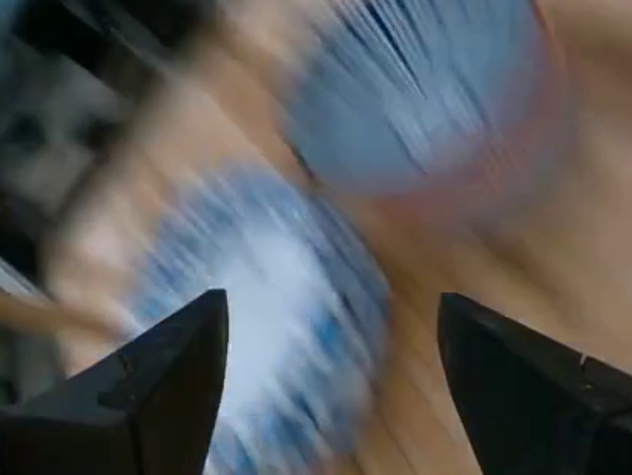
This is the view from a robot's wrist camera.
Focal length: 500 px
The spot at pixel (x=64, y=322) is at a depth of 39.9cm.
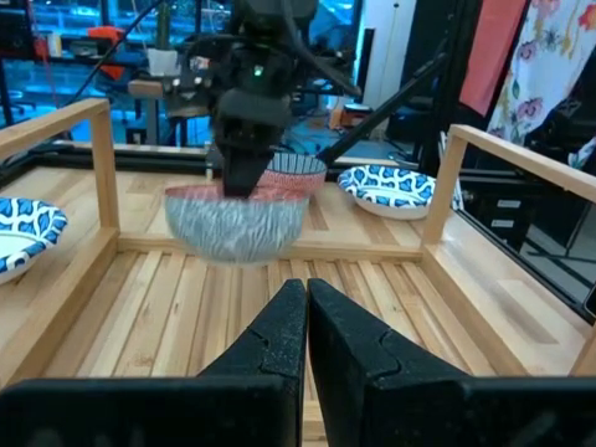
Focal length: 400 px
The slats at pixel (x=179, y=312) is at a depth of 36.6cm.
